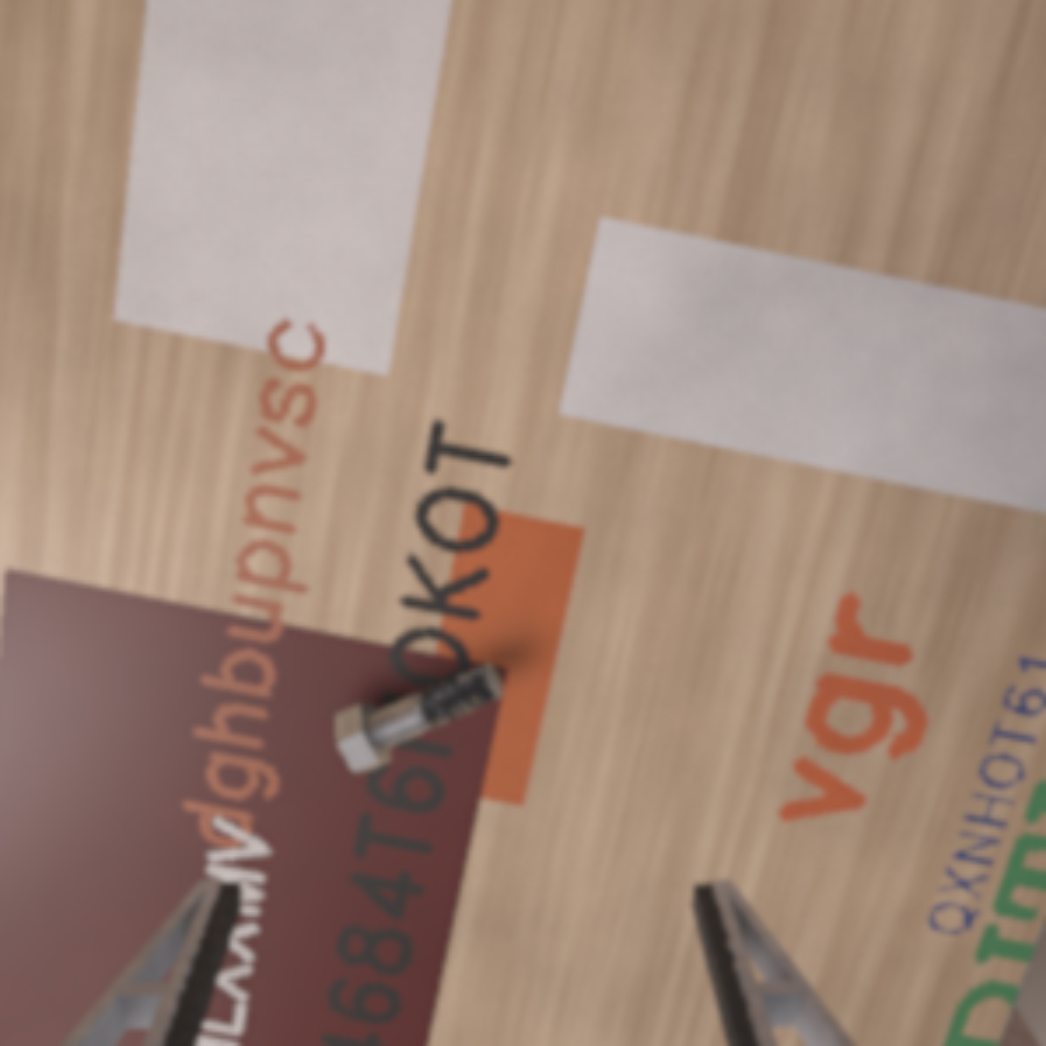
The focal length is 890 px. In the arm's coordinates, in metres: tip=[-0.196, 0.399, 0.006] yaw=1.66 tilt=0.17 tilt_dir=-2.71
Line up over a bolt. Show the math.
Bolt: at (411, 715)
Spot straight below the gripper: (494, 689)
Error right in the picture: about -0.018 m
Error up in the picture: about -0.006 m
Picture right, in the arm's axes = (cos(yaw), sin(yaw)) = (cos(1.66), sin(1.66)) = (-0.089, 0.996)
Picture up, in the arm's axes = (-sin(yaw), cos(yaw)) = (-0.996, -0.089)
Move = error right * picture right + error up * picture up = -0.018 * (-0.089, 0.996) + (-0.006) * (-0.996, -0.089) = (0.008, -0.017) m
Target = tip + move = (-0.196, 0.399) + (0.008, -0.017) = (-0.188, 0.382) m
Length of the move = sqrt(0.008^2 + (-0.017)^2) = 0.019 m
Already lined up (within 0.02 m)? 0.019 < 0.02, so yes
